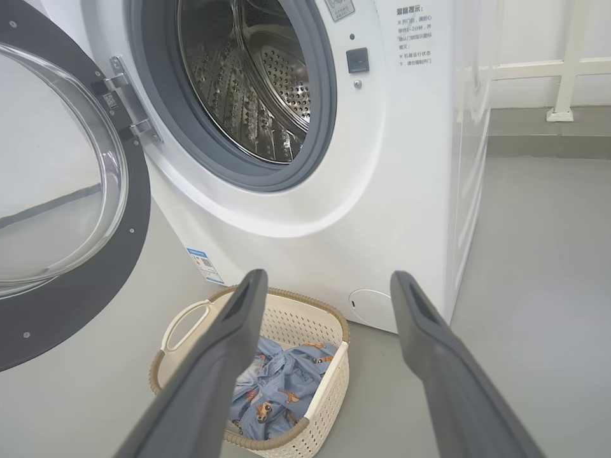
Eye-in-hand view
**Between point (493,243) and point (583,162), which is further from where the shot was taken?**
point (583,162)

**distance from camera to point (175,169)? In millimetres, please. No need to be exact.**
606 millimeters

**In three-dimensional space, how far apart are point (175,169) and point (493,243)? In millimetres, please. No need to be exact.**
699 millimeters

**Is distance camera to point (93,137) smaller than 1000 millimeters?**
yes

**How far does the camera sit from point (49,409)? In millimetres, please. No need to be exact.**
635 millimeters

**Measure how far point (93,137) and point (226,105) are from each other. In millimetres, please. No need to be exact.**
338 millimeters

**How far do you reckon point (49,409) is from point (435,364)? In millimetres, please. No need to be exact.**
877 millimeters

